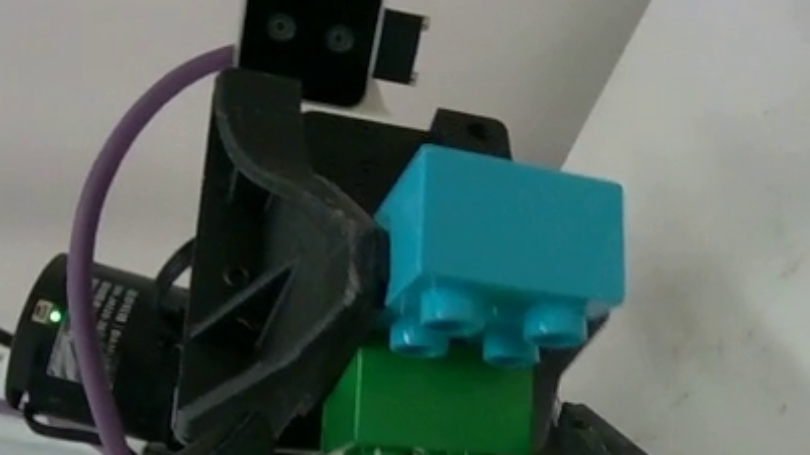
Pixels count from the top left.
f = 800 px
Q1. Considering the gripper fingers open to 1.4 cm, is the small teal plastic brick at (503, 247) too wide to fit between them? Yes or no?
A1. yes

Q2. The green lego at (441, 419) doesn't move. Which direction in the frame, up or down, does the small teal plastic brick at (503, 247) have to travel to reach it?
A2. down

